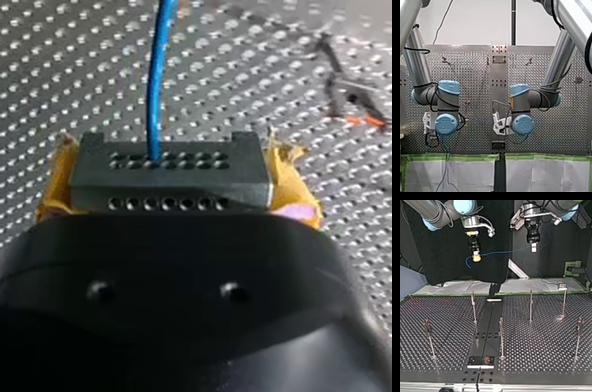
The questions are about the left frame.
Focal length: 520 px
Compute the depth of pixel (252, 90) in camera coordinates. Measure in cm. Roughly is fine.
Approximately 46 cm.

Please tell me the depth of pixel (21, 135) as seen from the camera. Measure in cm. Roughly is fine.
Approximately 50 cm.

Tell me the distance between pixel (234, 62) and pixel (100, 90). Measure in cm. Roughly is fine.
Approximately 12 cm.

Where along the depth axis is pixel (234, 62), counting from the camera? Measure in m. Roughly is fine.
Approximately 0.45 m.

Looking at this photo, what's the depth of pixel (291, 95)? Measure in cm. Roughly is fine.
Approximately 46 cm.

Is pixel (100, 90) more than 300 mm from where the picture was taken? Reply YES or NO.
YES.

